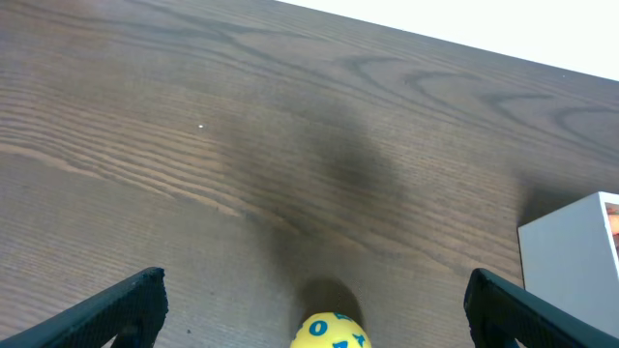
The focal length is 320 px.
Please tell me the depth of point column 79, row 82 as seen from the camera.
Looks like 0.380 meters.
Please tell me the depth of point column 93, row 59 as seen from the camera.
Looks like 0.398 meters.
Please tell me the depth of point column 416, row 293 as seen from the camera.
Looks like 0.304 meters.
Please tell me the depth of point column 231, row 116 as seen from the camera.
Looks like 0.378 meters.
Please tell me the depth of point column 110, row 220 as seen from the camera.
Looks like 0.308 meters.
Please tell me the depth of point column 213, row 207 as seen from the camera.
Looks like 0.324 meters.
